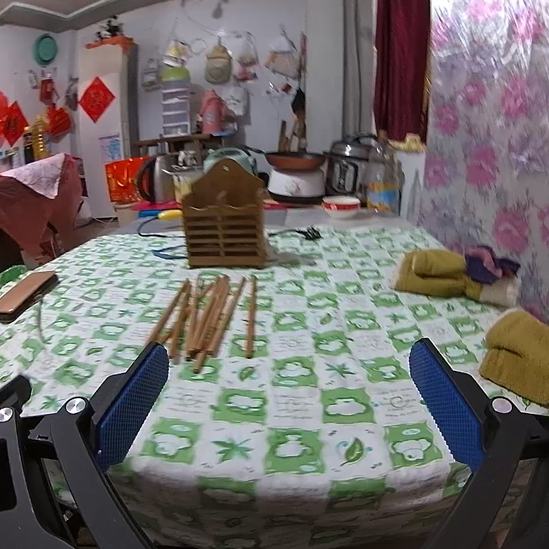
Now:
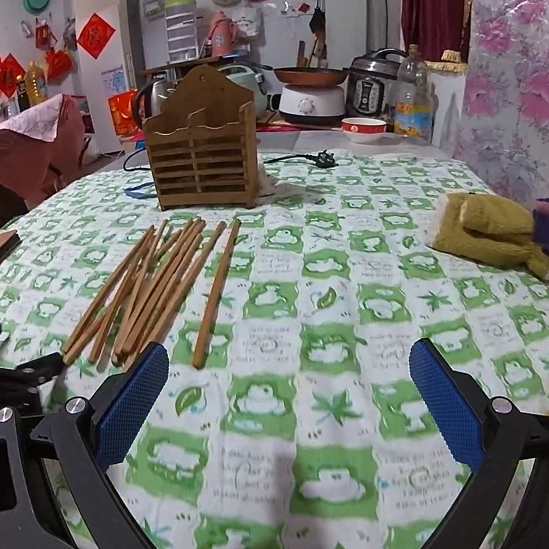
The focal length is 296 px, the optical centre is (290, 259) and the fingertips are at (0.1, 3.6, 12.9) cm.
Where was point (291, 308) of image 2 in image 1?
[303, 325]
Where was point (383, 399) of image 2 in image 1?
[368, 365]
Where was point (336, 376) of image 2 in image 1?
[337, 355]
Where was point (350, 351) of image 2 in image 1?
[343, 343]
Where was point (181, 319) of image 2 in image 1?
[230, 334]
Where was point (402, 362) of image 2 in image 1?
[377, 348]
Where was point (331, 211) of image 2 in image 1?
[321, 270]
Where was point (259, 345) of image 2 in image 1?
[287, 344]
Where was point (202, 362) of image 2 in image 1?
[251, 354]
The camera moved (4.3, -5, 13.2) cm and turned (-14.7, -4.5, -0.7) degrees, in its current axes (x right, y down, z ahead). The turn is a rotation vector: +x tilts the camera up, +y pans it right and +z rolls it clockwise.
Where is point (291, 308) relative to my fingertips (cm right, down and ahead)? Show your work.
Match in image 1: (303, 325)
Lens distortion: small
Without the rotation = (303, 325) rotated by (14.7, 4.5, 0.7) degrees = (326, 248)
Parallax in y = 248 - 308 = -60 px
Pixels from centre = 248 - 259 = -11 px
Depth = (focal length · move down - pixels from centre · move ahead) / parallax = (296 · (-5) - (-11) · 13.2) / (-60) = (-1480 - (-145.2)) / (-60) = -1334.8 / (-60) = 22.2 cm
Right of the camera = (x - centre x) · depth / focal length = (291 - 290) · 22.2 / 296 = 0.1 cm
Down from the camera = (y - centre y) · depth / focal length = (308 - 259) · 22.2 / 296 = 3.7 cm
Offset = (right, down, depth) - fingertips = (0.1, 3.7, 22.2) - (0.1, 3.6, 12.9) = (0.0, 0.1, 9.3) cm
Is that point where the fingertips would close? no
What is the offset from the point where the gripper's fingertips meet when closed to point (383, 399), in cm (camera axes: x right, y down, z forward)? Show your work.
Match in image 1: (368, 365)
Lens distortion: large, but it mostly cancels out here
Without the rotation = (368, 365) rotated by (14.7, 4.5, 0.7) degrees = (388, 287)
Parallax in y = 287 - 399 = -112 px
Pixels from centre = 287 - 259 = 28 px
Depth = (focal length · move down - pixels from centre · move ahead) / parallax = (296 · (-5) - 28 · 13.2) / (-112) = (-1480 - 369.6) / (-112) = -1849.6 / (-112) = 16.5 cm
Right of the camera ≈ 5.9 cm
Down from the camera ≈ 8.9 cm
Offset = (right, down, depth) - fingertips = (5.9, 8.9, 16.5) - (0.1, 3.6, 12.9) = (5.8, 5.3, 3.6) cm
Is that point where the fingertips would close? no
